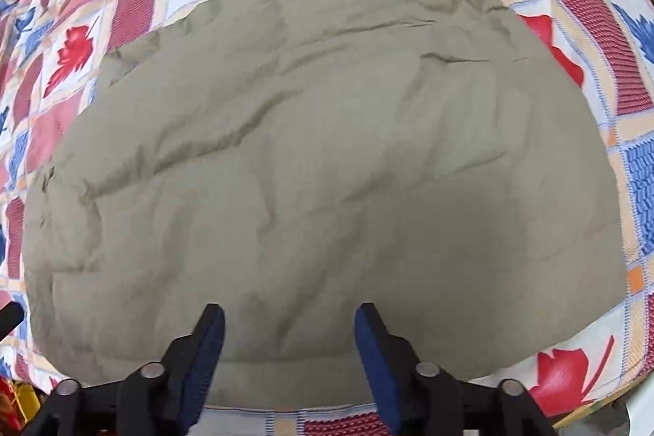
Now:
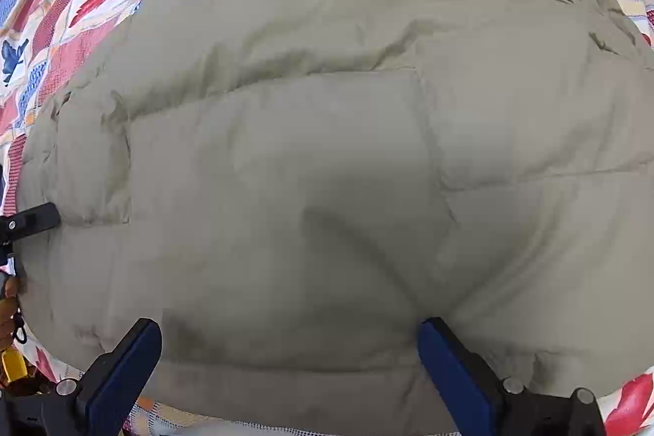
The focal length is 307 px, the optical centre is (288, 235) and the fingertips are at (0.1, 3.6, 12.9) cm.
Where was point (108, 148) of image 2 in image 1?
[85, 217]
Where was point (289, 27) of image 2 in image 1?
[183, 122]
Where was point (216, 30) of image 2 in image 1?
[139, 131]
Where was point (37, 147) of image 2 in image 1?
[34, 214]
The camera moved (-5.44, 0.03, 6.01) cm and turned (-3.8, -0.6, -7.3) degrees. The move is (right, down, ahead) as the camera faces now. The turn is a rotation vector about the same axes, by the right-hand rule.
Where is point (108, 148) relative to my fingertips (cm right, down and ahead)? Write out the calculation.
In image 1: (85, 217)
Lens distortion: too large to triangulate
Depth ~ 14.2 cm
Right of the camera ~ -9.9 cm
Down from the camera ~ -4.8 cm
From the fingertips = (right, down, depth) - fingertips = (-9.9, -4.8, 14.2) - (0.1, 3.6, 12.9) = (-10.0, -8.4, 1.3) cm
Is that point where the fingertips would close? no
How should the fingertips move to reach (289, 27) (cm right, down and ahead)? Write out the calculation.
In image 1: (183, 122)
Lens distortion: too large to triangulate
Depth ~ 11.0 cm
Right of the camera ~ 0.0 cm
Down from the camera ~ -9.0 cm
From the fingertips = (right, down, depth) - fingertips = (0.0, -9.0, 11.0) - (0.1, 3.6, 12.9) = (-0.1, -12.6, -1.9) cm
Is that point where the fingertips would close? no
